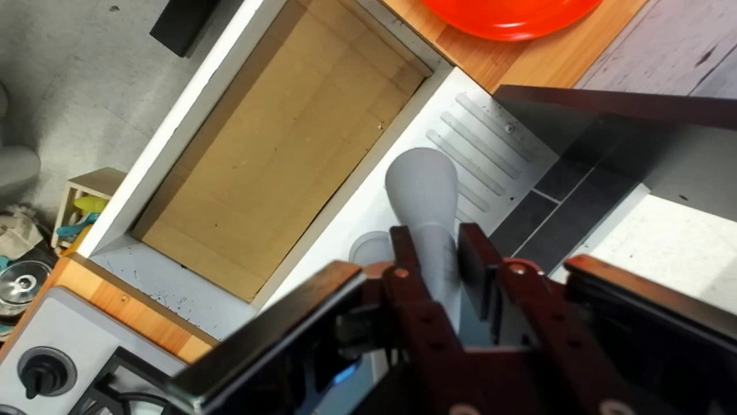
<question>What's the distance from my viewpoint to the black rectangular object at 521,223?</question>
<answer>Approximately 12.9 inches</answer>
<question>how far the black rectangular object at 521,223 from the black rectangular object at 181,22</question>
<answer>Approximately 28.4 inches</answer>
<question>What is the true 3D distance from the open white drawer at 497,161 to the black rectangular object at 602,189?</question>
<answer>Approximately 3.4 inches</answer>
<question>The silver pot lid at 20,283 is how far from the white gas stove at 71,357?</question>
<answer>Approximately 23.2 inches</answer>
